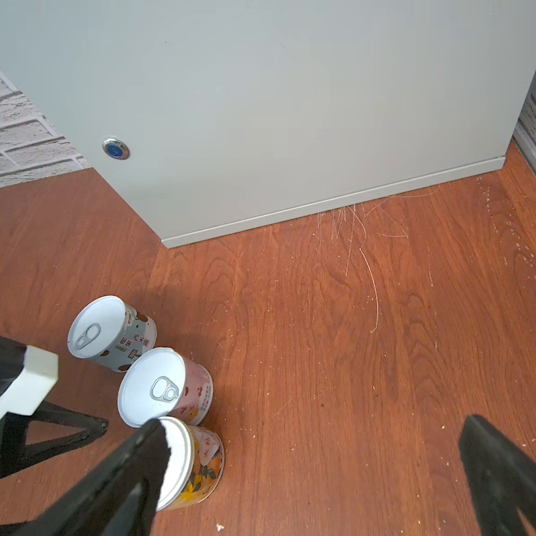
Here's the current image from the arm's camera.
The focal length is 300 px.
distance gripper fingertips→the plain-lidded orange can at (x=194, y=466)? 0.240 m.
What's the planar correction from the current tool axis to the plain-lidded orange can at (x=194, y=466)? Left by 0.104 m; down by 0.189 m.
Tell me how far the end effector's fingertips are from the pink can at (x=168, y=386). 0.271 m.
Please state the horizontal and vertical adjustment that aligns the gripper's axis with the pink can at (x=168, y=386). Left by 0.146 m; down by 0.160 m.
